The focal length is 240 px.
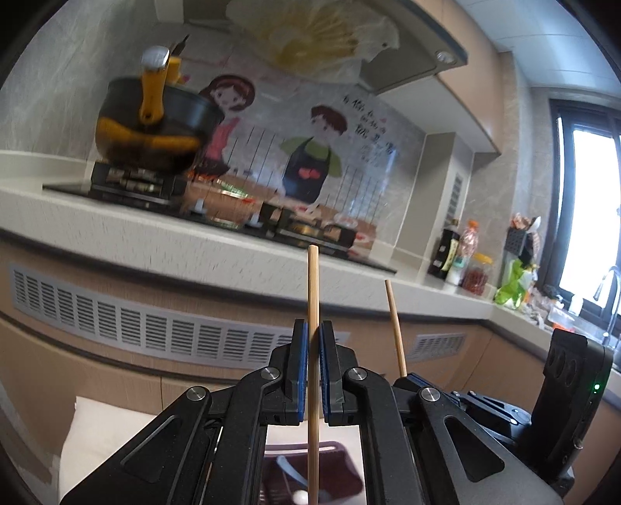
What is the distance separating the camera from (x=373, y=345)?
41.5cm

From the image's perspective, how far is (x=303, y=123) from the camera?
780mm

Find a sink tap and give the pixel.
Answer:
(614,311)

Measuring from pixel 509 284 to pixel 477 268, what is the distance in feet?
0.594

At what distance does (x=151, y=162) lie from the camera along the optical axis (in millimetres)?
347

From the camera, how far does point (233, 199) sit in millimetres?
756

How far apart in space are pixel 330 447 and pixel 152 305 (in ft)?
0.970

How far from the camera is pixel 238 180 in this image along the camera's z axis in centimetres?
75.8

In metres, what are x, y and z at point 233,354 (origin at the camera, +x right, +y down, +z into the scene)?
(-0.109, 0.129, 0.306)

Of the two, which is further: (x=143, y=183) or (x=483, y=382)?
(x=483, y=382)

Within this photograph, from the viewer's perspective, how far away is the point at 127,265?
200 mm

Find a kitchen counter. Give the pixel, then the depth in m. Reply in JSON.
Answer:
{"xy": [163, 241], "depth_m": 0.211}

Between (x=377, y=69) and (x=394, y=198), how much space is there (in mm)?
591

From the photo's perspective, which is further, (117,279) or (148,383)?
(148,383)

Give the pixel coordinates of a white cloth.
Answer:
[101,439]

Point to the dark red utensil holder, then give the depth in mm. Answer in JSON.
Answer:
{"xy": [342, 466], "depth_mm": 235}

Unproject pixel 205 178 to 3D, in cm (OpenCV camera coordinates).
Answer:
(-35.3, -28.1, 71.0)

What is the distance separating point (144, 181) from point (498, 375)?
1.089 metres

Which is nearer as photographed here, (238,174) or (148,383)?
(148,383)

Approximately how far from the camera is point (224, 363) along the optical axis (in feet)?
0.997

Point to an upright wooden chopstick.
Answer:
(313, 288)

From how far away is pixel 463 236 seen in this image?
874 mm
